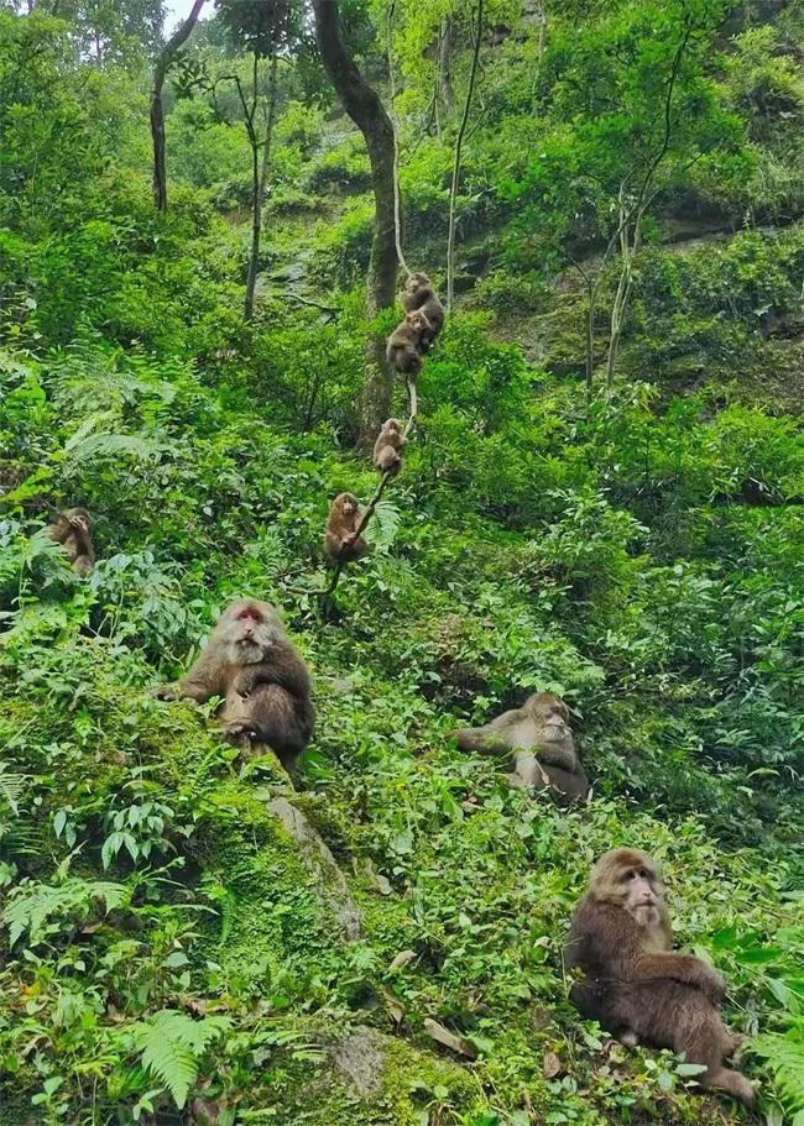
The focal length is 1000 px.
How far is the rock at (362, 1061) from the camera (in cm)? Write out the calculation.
Edge pixels: (364, 1025), (364, 1096)
Physical size: about 25.2 cm
Size in pixels = 1096 - 1025 = 71 px
Depth = focal length * physical size / size in pixels = 1000 * 25.2 / 71 = 354.9 cm
